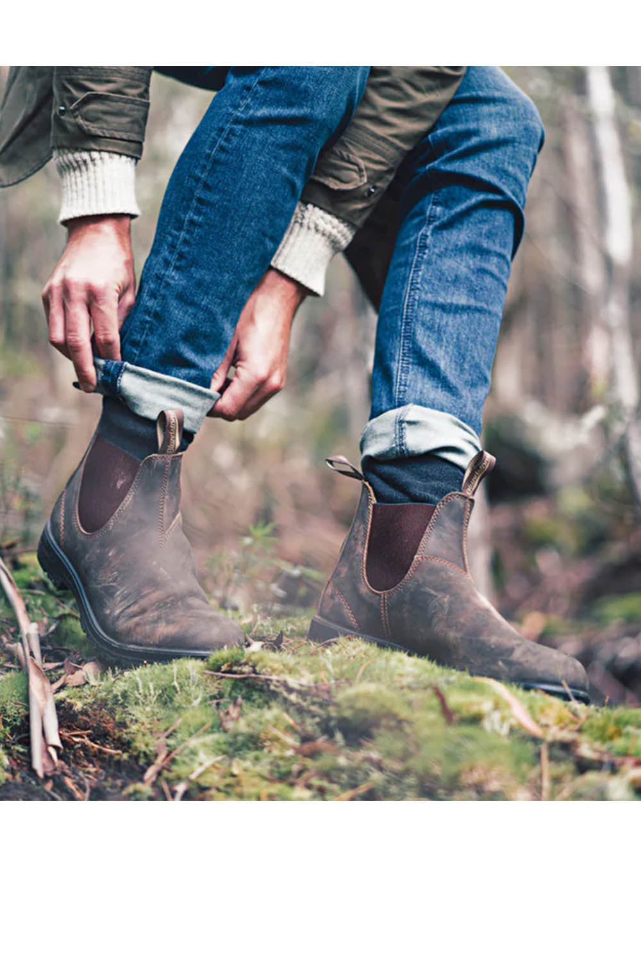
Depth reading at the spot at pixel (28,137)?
Around 112.8 centimeters

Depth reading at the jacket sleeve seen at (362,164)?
Around 108.7 centimeters

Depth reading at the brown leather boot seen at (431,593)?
Around 100.6 centimeters

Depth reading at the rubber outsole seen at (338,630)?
Around 104.9 centimeters

